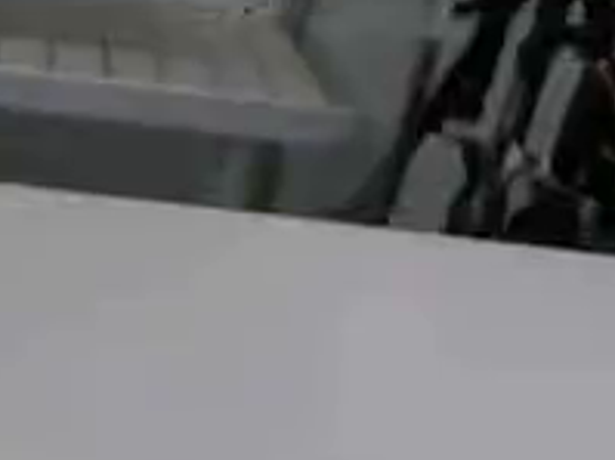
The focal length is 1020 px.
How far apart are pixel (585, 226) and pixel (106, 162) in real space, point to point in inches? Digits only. 23.1
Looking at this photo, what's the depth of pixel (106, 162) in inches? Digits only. 53.0
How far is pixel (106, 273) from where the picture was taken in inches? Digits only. 18.7
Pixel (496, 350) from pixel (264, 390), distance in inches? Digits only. 5.2
